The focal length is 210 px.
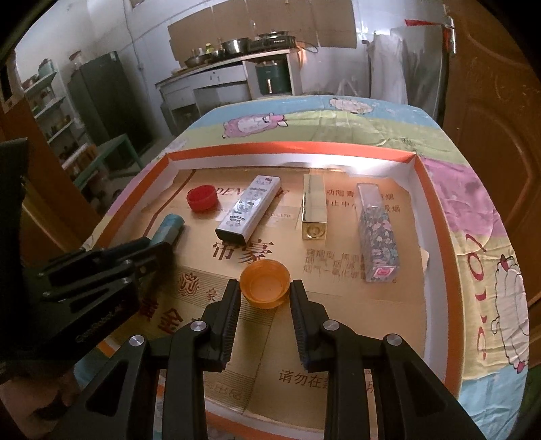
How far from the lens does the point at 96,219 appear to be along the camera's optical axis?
0.805 ft

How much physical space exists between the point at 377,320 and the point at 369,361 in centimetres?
5.5

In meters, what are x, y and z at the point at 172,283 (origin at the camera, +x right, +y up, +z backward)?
(-0.075, -0.041, -0.151)

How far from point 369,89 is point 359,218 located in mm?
1860

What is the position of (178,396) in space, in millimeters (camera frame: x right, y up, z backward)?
(-25, -47, -42)

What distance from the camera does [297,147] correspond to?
0.195m

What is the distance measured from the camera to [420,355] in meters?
0.085

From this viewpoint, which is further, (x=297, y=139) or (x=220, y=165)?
(x=297, y=139)

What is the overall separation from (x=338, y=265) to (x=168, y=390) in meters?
0.123

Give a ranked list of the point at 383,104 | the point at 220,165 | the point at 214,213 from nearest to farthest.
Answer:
the point at 214,213 → the point at 220,165 → the point at 383,104

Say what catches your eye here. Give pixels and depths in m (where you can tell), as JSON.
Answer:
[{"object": "clear floral box", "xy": [377, 234]}, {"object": "upturned orange bottle cap", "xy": [265, 294], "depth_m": 0.120}, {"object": "cartoon-print tablecloth", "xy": [473, 210]}, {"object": "white Hello Kitty case", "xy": [249, 210], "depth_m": 0.164}, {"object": "red cap", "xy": [202, 198], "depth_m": 0.194}, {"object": "gold box", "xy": [314, 210], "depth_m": 0.146}]

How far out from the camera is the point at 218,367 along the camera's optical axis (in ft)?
0.216

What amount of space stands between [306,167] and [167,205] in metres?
0.155

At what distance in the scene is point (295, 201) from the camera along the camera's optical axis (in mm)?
180

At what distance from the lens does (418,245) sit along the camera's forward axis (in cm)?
13.0

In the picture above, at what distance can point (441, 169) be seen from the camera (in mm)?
183

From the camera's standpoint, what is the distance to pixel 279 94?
1.340m

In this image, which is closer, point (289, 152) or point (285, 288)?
point (285, 288)
